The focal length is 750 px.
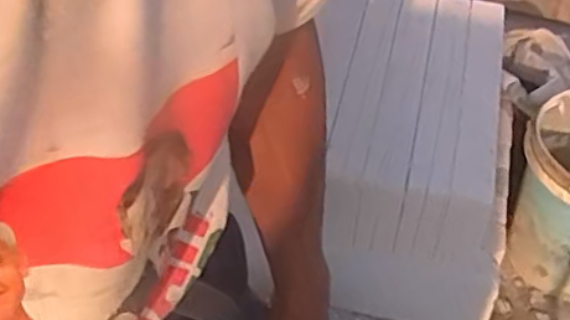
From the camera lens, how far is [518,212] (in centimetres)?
157.4

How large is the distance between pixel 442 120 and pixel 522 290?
1.455ft

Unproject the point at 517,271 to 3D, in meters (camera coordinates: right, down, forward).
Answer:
(0.499, 0.238, 1.591)

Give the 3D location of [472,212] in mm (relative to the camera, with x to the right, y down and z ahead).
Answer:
(318, 90, 1256)

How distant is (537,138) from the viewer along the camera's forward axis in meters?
1.40

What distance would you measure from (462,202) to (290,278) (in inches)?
28.59

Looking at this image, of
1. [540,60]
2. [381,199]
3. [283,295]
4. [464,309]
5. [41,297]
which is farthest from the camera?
[540,60]

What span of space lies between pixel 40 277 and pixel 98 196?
0.169 ft

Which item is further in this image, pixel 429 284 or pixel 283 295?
pixel 429 284

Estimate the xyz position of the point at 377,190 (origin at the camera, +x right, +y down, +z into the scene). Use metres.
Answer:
(0.158, 0.052, 1.274)

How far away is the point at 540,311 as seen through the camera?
1.53 metres

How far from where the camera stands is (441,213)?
1266 mm

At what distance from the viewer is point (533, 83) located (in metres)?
1.66

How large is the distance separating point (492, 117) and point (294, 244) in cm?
88.5

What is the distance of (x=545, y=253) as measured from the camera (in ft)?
4.93

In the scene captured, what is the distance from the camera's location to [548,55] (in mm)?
1697

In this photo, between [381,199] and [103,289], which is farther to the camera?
[381,199]

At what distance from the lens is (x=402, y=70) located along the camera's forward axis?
4.914 feet

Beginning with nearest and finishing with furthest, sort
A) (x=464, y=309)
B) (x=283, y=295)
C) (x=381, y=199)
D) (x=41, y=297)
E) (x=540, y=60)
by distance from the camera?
(x=41, y=297), (x=283, y=295), (x=381, y=199), (x=464, y=309), (x=540, y=60)

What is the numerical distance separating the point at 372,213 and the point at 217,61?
101.2 centimetres

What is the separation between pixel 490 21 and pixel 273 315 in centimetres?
114.2

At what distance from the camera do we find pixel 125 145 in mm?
274
